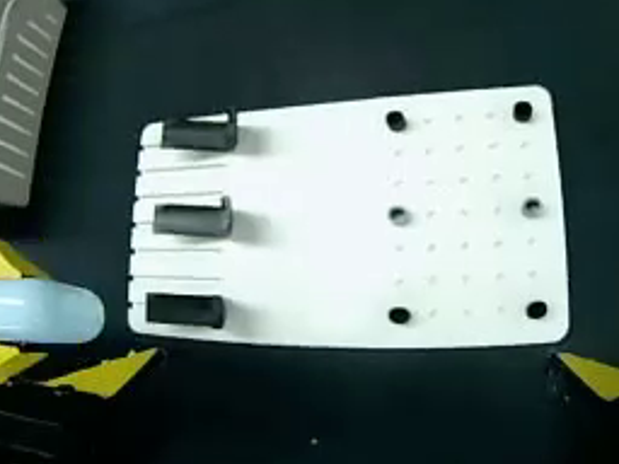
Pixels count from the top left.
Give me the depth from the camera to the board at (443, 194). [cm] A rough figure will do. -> 30 centimetres
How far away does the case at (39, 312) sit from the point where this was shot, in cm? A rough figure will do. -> 16 centimetres
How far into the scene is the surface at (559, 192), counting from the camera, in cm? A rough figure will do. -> 28 centimetres
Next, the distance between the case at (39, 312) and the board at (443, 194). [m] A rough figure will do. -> 0.23 metres
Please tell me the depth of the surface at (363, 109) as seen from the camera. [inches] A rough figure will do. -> 13 inches
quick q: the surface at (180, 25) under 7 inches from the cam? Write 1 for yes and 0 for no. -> 0
